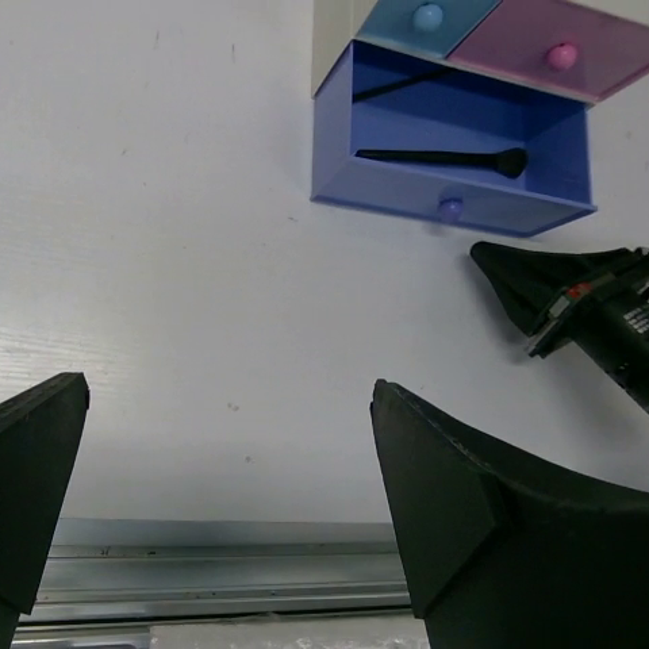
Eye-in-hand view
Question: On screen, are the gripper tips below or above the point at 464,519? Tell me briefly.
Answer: In the image, the gripper tips are above the point at 464,519.

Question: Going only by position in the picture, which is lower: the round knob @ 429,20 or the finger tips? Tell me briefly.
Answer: In the picture, the finger tips appear lower than the round knob @ 429,20.

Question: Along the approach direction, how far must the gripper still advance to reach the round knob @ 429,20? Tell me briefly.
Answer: Approx. 30.4 cm.

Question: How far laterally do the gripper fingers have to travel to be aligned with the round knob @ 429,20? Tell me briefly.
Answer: It's 12.6 cm right.

